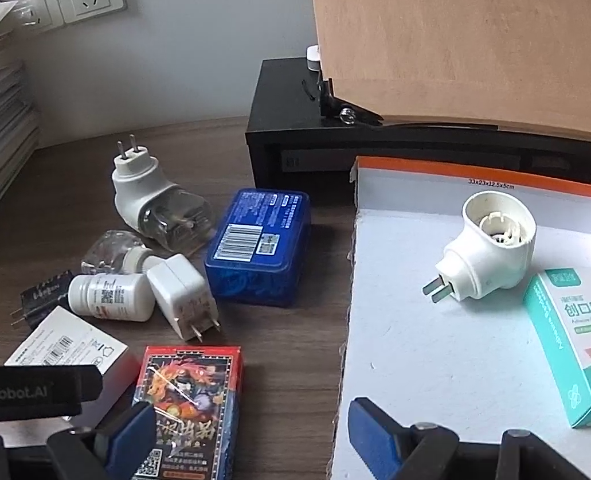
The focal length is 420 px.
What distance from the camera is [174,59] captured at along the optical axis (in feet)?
1.611

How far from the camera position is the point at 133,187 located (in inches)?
12.91

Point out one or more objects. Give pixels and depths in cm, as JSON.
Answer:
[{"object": "blue tin", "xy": [258, 248], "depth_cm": 28.4}, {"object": "plug adapter", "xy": [485, 248], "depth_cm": 24.6}, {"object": "red card pack", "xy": [187, 408], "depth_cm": 20.9}]

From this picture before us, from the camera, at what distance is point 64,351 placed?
0.765 ft

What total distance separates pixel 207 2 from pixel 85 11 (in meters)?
0.155

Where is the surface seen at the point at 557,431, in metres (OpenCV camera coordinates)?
(0.158, 0.103, 0.198)

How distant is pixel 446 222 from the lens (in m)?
0.337

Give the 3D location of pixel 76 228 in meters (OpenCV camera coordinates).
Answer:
(-0.211, -0.017, 0.378)

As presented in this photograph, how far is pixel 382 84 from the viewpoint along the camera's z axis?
302mm

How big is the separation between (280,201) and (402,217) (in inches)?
4.02

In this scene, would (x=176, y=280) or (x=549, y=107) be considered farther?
(x=549, y=107)

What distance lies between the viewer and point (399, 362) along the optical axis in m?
0.245

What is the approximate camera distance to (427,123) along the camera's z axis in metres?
0.299

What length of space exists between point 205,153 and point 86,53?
230 millimetres

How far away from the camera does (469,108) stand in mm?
292

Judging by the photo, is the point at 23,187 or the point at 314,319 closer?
the point at 314,319

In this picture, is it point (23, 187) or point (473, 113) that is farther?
point (23, 187)

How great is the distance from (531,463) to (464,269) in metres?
0.192
